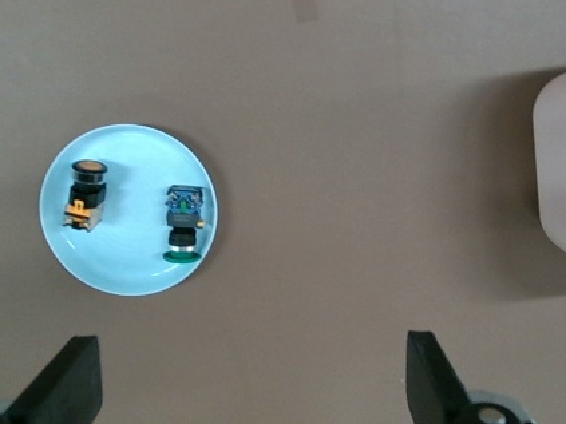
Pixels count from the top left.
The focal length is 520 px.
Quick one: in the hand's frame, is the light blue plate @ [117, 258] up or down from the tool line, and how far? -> down 9.5 cm
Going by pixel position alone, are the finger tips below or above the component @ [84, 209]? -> below
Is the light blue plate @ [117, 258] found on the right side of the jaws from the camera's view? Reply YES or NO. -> NO
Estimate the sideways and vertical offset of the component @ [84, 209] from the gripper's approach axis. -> left 19.7 cm, then down 3.2 cm
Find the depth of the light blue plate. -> 56.8 cm
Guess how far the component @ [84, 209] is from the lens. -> 52.4 cm
